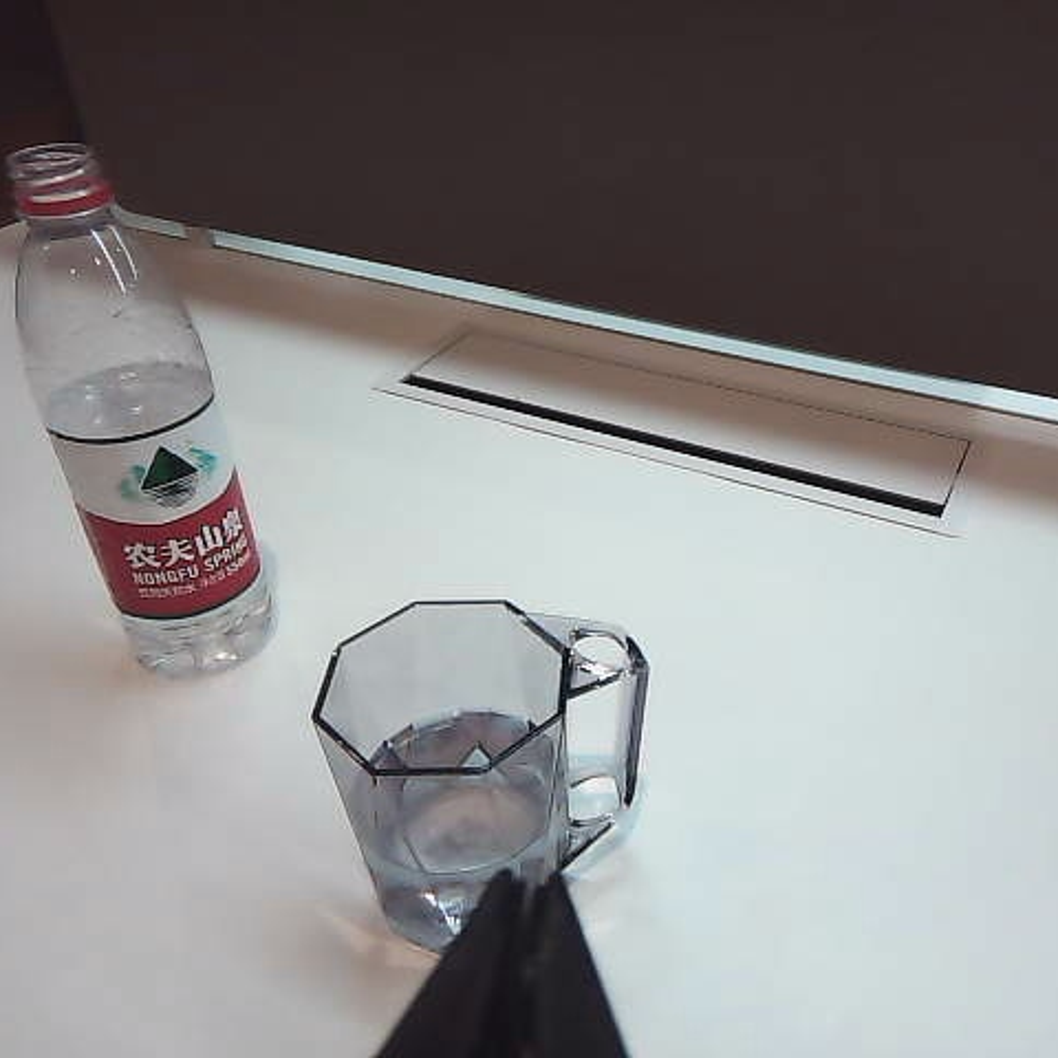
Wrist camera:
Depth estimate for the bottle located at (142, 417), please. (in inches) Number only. 15.4
